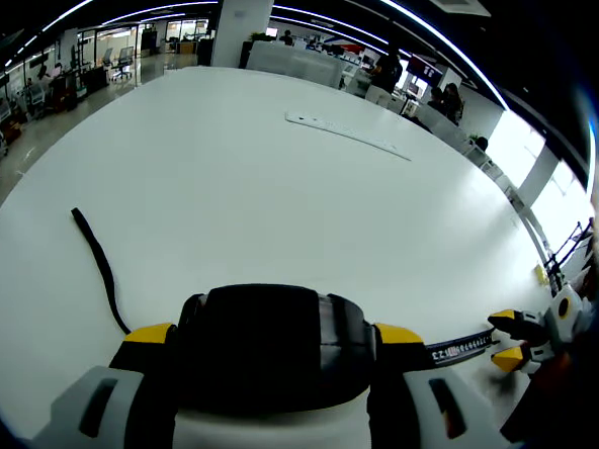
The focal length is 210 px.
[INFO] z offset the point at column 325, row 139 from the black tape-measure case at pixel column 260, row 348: 29.6 centimeters
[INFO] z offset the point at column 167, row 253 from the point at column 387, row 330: 4.8 centimeters
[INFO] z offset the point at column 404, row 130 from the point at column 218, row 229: 48.1 centimeters
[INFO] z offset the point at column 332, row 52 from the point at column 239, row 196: 391.3 centimeters
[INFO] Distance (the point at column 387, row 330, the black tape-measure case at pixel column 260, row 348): 6.7 centimeters
